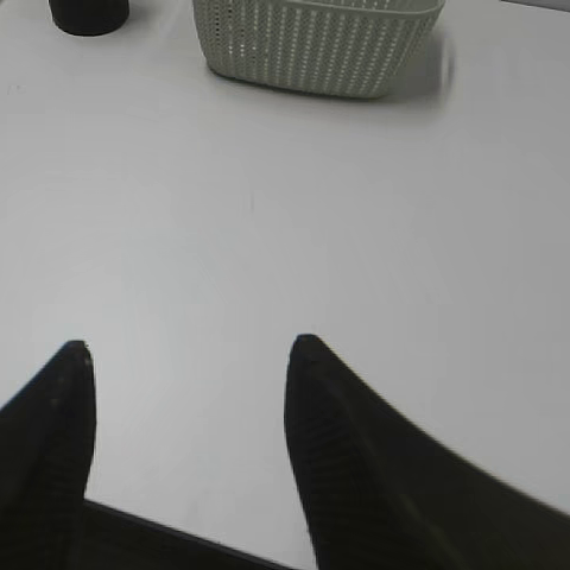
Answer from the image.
end effector tip to the basket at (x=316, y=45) distance	0.41 metres
